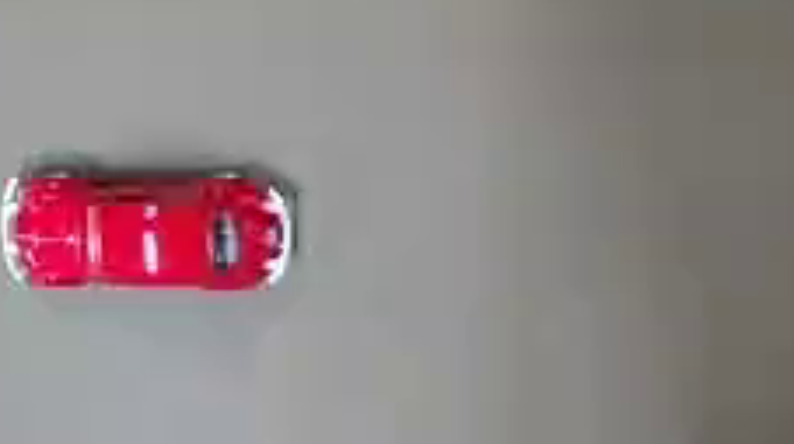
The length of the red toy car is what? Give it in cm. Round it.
Somewhere around 12 centimeters.
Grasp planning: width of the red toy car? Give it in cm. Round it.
Close to 4 centimeters.
